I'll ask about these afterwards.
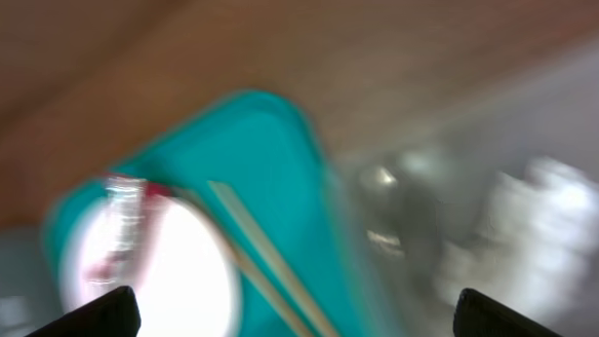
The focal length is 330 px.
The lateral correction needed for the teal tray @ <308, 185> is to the right.
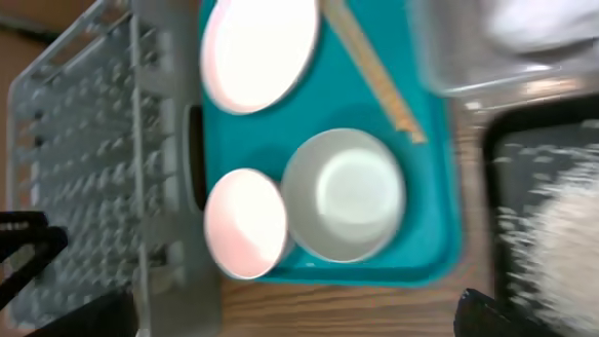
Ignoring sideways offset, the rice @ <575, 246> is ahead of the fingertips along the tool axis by 0.128 m.
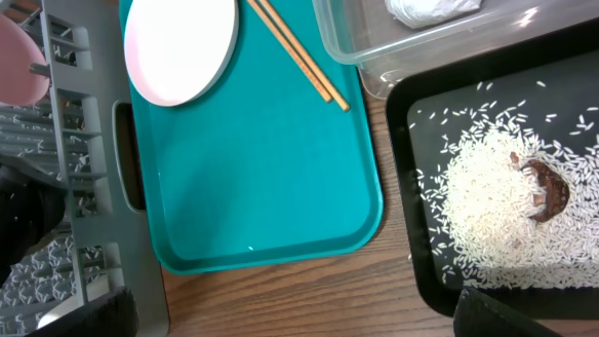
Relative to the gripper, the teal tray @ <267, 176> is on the left.
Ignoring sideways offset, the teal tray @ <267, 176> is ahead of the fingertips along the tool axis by 0.264 m.
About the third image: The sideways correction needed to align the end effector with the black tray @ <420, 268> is 0.106 m right.
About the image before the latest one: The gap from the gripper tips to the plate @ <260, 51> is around 0.382 m.
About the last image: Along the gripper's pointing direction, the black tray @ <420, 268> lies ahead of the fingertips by 0.156 m.
